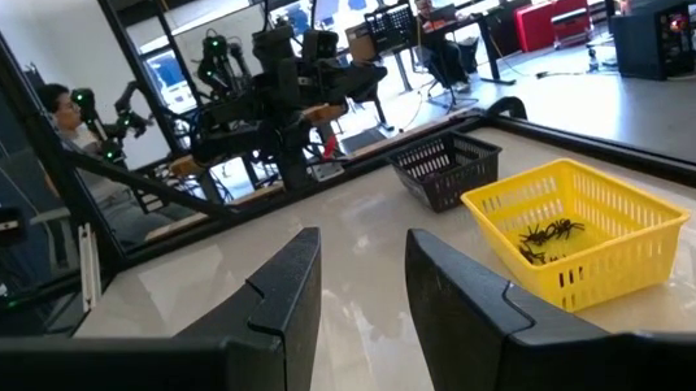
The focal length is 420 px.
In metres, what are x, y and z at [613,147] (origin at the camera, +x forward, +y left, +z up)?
(0.554, -0.343, 0.062)

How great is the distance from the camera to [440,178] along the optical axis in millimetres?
538

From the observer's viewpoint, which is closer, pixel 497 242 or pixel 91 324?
pixel 497 242

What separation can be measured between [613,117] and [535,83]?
1.243 meters

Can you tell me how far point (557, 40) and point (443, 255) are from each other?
4.843 m

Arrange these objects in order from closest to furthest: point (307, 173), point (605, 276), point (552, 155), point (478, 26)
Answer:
point (605, 276), point (552, 155), point (307, 173), point (478, 26)

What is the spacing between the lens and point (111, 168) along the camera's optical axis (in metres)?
0.754

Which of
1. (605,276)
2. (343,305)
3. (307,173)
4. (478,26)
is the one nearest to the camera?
(605,276)

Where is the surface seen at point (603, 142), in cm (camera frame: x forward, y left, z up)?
(57.8, -34.5, 7.2)

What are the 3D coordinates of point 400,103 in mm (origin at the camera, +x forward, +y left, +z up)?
(4128, -510, 903)

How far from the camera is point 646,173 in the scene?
1.639 feet

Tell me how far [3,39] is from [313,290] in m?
0.870

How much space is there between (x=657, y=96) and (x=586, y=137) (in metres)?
3.064

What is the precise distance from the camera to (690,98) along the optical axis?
9.193 ft

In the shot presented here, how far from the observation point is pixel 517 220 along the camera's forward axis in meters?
0.432

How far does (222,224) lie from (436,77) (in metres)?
3.556

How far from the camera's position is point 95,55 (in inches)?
138.01

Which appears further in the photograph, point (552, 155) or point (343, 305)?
point (552, 155)

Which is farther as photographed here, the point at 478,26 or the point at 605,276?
the point at 478,26

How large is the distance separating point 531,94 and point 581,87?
393mm

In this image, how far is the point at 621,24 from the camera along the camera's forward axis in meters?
3.483

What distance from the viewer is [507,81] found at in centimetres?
413.3

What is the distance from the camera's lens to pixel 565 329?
6.2 cm
